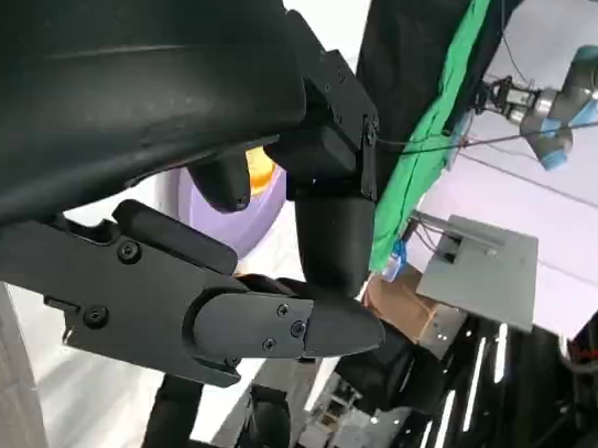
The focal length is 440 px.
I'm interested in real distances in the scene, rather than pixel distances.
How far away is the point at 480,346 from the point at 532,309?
512.9 cm

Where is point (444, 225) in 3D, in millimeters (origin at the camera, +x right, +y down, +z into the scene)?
(532, 4, 1574)

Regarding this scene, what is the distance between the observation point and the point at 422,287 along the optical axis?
1.388 meters

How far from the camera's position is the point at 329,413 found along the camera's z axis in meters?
6.156

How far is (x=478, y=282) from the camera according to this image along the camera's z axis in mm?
1388

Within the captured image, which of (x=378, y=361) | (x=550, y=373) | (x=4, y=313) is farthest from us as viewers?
(x=550, y=373)

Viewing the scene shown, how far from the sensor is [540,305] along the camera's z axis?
7.634 feet

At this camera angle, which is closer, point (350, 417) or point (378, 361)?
point (378, 361)

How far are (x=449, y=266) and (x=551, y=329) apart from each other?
1.355m

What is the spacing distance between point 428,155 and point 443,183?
1.319m

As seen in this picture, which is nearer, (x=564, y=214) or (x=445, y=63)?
(x=445, y=63)

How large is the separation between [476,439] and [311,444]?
2278 millimetres

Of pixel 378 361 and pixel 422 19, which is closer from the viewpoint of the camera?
pixel 422 19

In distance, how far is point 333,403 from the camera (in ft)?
20.311

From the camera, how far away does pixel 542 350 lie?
4.783 metres

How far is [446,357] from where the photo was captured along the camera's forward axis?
6.546 m

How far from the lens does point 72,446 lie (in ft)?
1.089

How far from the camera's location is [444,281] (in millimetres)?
1403

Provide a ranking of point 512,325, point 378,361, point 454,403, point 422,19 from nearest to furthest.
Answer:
point 422,19, point 512,325, point 378,361, point 454,403

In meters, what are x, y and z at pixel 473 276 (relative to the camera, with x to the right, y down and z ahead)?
(0.575, 0.175, 1.408)

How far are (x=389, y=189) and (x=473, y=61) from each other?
1.316 feet

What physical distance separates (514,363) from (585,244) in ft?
12.219

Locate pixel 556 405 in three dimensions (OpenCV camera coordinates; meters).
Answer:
(2.661, 1.884, 4.288)
